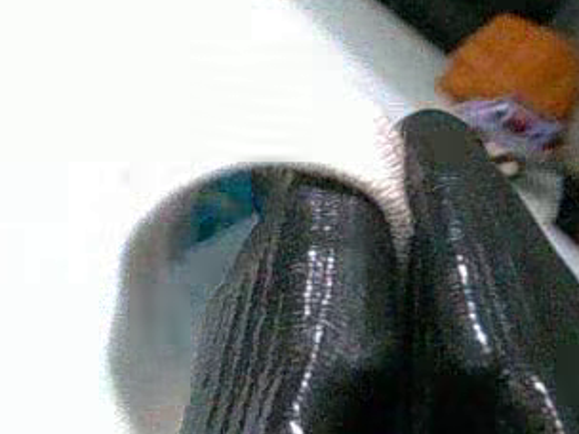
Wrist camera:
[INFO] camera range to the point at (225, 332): 6.5cm
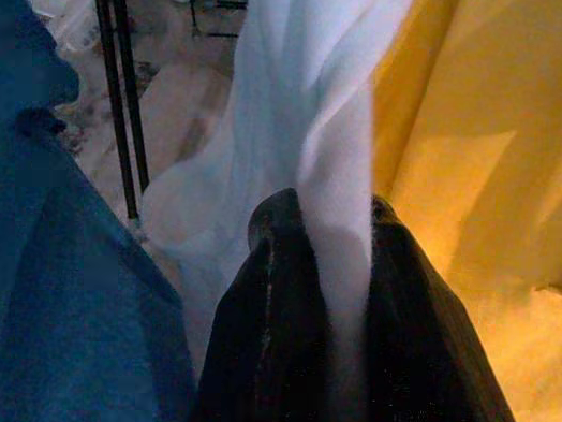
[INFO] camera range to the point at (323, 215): 6.6cm
